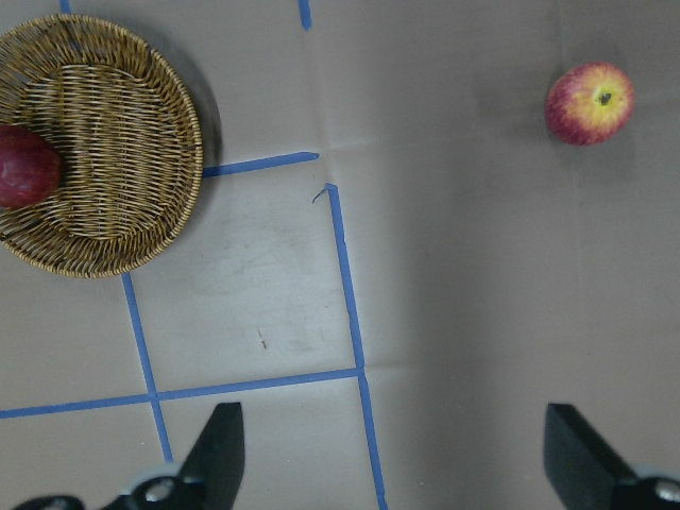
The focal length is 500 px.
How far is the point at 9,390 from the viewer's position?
22.51 inches

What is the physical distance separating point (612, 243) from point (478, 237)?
0.442ft

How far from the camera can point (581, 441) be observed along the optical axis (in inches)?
4.65

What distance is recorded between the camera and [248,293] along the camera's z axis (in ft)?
1.75

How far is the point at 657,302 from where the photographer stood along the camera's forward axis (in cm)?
51.2

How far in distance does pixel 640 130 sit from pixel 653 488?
0.47m

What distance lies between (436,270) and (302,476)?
287 millimetres

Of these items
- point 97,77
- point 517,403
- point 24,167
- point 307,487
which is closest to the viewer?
point 24,167

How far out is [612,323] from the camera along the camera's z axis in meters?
0.52

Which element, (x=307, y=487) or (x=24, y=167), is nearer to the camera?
(x=24, y=167)

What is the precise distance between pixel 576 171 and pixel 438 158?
136 millimetres

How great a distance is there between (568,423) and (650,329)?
471mm

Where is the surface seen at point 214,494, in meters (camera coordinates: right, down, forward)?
(-0.031, 0.054, 0.112)

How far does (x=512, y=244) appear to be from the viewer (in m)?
0.51

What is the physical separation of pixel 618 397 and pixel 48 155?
0.63 metres

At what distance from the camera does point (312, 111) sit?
489 millimetres

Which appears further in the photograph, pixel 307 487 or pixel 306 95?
pixel 307 487

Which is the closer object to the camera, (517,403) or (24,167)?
(24,167)

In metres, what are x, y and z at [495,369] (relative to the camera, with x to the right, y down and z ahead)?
(0.158, 0.123, 0.535)

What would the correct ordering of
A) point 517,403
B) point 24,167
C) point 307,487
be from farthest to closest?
point 307,487
point 517,403
point 24,167

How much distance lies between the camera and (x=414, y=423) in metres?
0.55

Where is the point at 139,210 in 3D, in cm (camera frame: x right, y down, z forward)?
(-21.7, -4.6, 51.2)

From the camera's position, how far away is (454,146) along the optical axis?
48.9 cm
